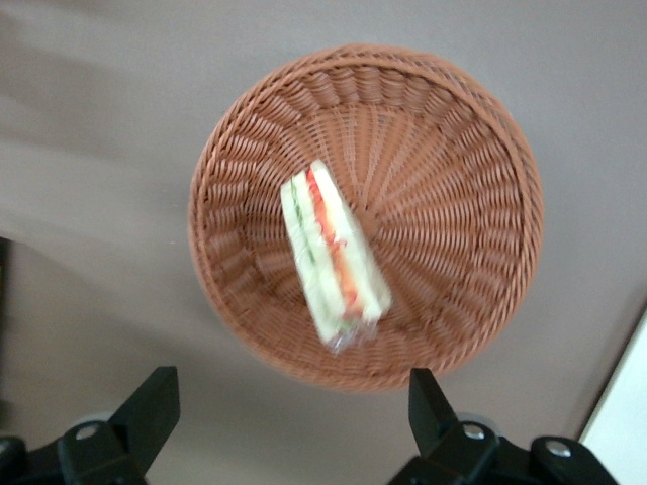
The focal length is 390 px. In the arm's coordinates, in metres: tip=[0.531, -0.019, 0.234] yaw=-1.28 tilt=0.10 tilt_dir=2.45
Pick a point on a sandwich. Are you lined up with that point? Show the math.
Sandwich: at (333, 253)
Where the gripper would land: (323, 283)
Gap right in the image ≈ 0.007 m
Gap up in the image ≈ 0.019 m
Image right, in the arm's axes = (cos(yaw), sin(yaw)) = (cos(-1.28), sin(-1.28)) = (0.287, -0.958)
Image up, in the arm's axes = (-sin(yaw), cos(yaw)) = (0.958, 0.287)
Move = gap right × image right + gap up × image up = 0.007 × (0.287, -0.958) + 0.019 × (0.958, 0.287) = (0.020, -0.001) m
Goal = tip + move = (0.531, -0.019) + (0.020, -0.001) = (0.551, -0.020) m
Distance to move = √(0.020² + (-0.001)²) = 0.02002 m
Lined up (within 0.02 m)? 0.02002 ≥ 0.02, so no
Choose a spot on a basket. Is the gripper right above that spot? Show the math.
Basket: at (445, 201)
Where the gripper would land: (323, 283)
Gap right in the image ≈ 0.102 m
Gap up in the image ≈ 0.049 m
Image right, in the arm's axes = (cos(yaw), sin(yaw)) = (cos(-1.28), sin(-1.28)) = (0.287, -0.958)
Image up, in the arm's axes = (-sin(yaw), cos(yaw)) = (0.958, 0.287)
Move = gap right × image right + gap up × image up = 0.102 × (0.287, -0.958) + 0.049 × (0.958, 0.287) = (0.076, -0.084) m
Goal = tip + move = (0.531, -0.019) + (0.076, -0.084) = (0.607, -0.103) m
Distance to move = √(0.076² + (-0.084)²) = 0.113 m
Lined up (within 0.02 m)? 0.113 ≥ 0.02, so no
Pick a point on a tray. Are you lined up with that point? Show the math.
Tray: at (628, 425)
Where the gripper would land: (323, 283)
Gap right in the image ≈ 0.307 m
Gap up in the image ≈ -0.187 m
Image right, in the arm's axes = (cos(yaw), sin(yaw)) = (cos(-1.28), sin(-1.28)) = (0.287, -0.958)
Image up, in the arm's axes = (-sin(yaw), cos(yaw)) = (0.958, 0.287)
Move = gap right × image right + gap up × image up = 0.307 × (0.287, -0.958) + (-0.187) × (0.958, 0.287) = (-0.091, -0.348) m
Goal = tip + move = (0.531, -0.019) + (-0.091, -0.348) = (0.440, -0.367) m
Distance to move = √((-0.091)² + (-0.348)²) = 0.360 m
Lined up (within 0.02 m)? 0.360 ≥ 0.02, so no
